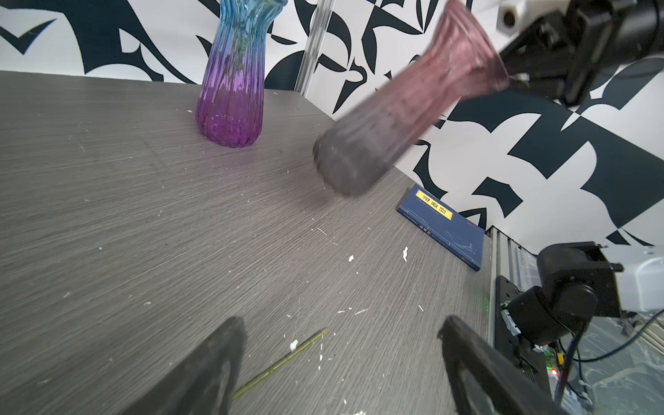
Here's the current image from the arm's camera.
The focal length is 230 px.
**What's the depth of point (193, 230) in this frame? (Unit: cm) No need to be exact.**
approximately 27 centimeters

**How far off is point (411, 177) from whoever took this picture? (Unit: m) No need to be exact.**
approximately 0.71 meters

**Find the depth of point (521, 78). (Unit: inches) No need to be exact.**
approximately 9 inches

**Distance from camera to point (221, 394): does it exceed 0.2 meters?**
no

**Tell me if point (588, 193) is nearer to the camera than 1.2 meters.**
yes

